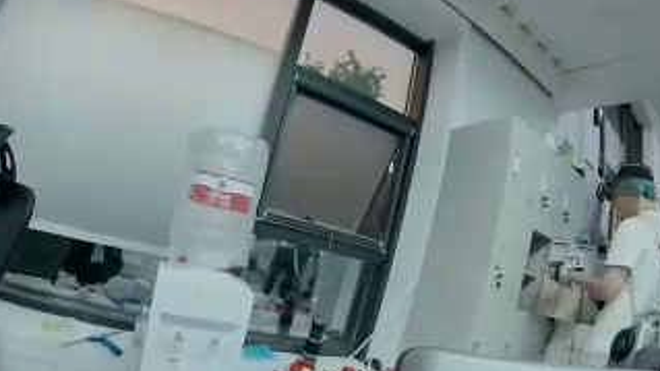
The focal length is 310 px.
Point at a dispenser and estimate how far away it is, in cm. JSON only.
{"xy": [191, 334], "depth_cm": 90.6}
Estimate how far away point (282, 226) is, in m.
1.65
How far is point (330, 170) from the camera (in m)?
1.82
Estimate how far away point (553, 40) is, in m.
1.75
